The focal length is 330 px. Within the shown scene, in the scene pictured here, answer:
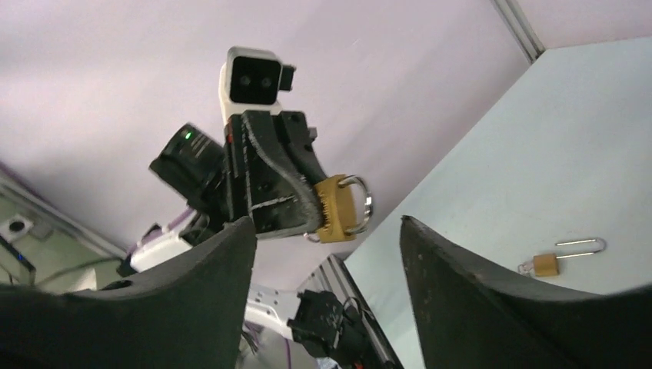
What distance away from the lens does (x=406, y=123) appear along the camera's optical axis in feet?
2.68

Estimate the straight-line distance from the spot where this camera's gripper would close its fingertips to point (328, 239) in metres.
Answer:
0.04

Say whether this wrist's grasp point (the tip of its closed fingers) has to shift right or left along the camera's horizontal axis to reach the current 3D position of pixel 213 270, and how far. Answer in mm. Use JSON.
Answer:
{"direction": "left", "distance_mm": 32}

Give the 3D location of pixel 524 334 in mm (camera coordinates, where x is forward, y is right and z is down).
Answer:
(55, 33, 25)

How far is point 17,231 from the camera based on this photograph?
63.8 cm

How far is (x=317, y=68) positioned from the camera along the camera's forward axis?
2.394 ft

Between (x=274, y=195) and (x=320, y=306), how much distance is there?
13.60 inches

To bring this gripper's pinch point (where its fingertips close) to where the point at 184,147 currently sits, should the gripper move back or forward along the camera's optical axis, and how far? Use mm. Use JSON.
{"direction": "forward", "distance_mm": 163}

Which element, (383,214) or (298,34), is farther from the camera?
(383,214)

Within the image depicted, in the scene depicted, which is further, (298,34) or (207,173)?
(298,34)

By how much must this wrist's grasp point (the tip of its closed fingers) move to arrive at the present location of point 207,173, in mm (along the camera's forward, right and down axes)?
(167, -116, -29)

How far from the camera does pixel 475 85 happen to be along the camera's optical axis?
831 mm

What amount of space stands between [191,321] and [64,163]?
0.77 m

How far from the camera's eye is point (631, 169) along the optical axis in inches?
17.52

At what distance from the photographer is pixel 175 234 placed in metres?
0.42

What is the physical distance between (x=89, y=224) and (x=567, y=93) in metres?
1.01

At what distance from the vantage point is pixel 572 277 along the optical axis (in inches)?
16.14

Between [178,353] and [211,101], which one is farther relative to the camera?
[211,101]

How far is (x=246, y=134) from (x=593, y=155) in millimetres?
528

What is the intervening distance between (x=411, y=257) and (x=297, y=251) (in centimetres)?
74.3

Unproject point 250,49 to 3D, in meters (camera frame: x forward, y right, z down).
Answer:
(0.275, -0.065, -0.114)

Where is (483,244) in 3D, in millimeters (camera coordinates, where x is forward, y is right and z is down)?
(541, 254, 96)

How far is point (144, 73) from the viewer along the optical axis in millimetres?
652

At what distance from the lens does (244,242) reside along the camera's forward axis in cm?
12.5

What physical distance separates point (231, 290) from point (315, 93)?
679mm

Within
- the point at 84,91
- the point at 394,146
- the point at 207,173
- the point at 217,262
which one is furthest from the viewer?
the point at 394,146

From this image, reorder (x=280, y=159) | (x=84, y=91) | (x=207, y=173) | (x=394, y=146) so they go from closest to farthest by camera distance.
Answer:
(x=280, y=159)
(x=207, y=173)
(x=84, y=91)
(x=394, y=146)
